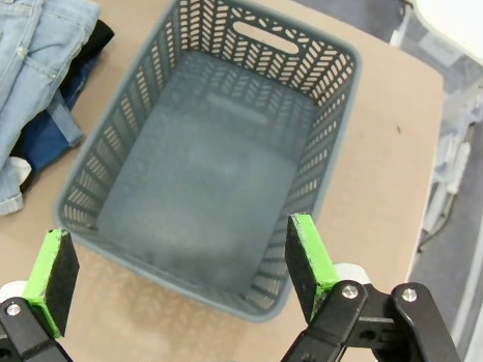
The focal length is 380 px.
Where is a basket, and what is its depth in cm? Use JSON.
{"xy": [215, 141], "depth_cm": 47.2}
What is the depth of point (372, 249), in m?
0.43
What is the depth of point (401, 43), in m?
1.48
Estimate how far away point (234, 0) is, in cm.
40.1
